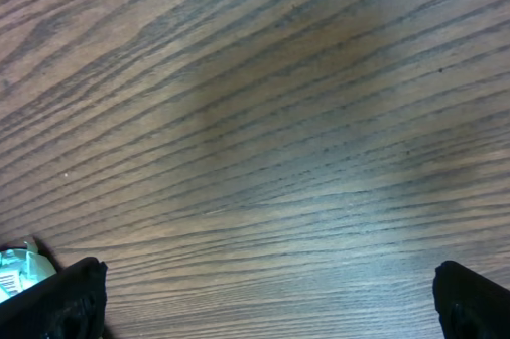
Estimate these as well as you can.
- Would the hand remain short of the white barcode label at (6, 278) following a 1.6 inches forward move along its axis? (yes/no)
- Yes
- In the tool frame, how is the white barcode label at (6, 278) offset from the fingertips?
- 16.9 centimetres left, 8.1 centimetres down and 7.8 centimetres forward
